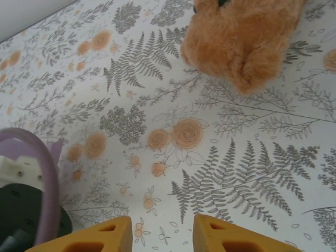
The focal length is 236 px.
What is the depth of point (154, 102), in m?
0.326
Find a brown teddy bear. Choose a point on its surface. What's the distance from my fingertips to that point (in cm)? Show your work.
Where the fingertips would meet: pixel (162, 228), depth ≈ 9.4 cm
Brown teddy bear: pixel (241, 36), depth ≈ 20.8 cm
Ahead = object depth - fingertip depth = 20.8 - 9.4 = 11.4 cm
Right of the fingertips ≈ 7.1 cm
Down from the fingertips ≈ -12.9 cm
Distance = √(ahead² + right² + down²) = √(11.4² + 7.1² + (-12.9)²) = 18.6 cm
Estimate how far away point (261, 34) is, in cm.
20.6
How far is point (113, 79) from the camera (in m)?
0.374
